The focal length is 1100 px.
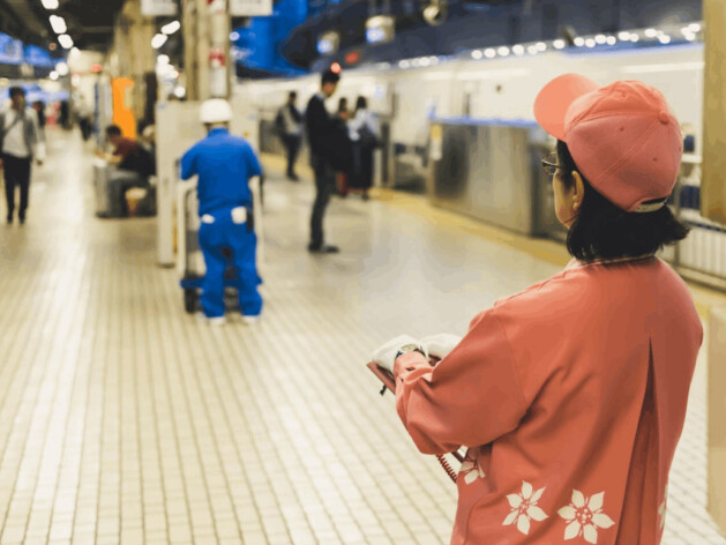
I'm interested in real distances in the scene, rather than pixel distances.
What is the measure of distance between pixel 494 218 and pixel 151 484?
31.9 ft

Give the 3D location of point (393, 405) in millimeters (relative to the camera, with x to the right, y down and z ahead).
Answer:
(161, 717, 5909)

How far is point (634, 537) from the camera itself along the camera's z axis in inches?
67.4

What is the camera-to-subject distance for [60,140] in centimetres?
4158

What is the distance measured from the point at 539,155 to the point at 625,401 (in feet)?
36.5

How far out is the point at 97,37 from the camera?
34.1 m

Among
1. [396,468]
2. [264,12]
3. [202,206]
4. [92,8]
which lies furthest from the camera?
[92,8]

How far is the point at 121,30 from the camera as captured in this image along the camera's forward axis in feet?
85.5

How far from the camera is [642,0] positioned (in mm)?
14885

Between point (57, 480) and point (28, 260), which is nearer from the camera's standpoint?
point (57, 480)

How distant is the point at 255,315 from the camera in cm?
829

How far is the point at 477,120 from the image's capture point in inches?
629

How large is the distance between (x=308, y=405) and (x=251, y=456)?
34.7 inches

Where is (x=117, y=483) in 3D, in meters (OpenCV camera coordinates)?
(-1.07, 0.92, 4.79)

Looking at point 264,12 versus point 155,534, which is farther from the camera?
point 264,12

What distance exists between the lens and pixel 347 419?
18.8 ft

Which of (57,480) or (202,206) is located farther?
(202,206)

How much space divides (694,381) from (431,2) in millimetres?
19036

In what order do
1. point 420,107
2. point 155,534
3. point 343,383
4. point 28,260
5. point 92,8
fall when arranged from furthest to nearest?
point 92,8 > point 420,107 > point 28,260 > point 343,383 > point 155,534

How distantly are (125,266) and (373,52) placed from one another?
19278 millimetres

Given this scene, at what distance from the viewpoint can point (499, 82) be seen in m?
16.9

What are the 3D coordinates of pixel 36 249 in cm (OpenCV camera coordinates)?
(-356, -25, 1202)

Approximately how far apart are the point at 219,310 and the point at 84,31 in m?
24.0
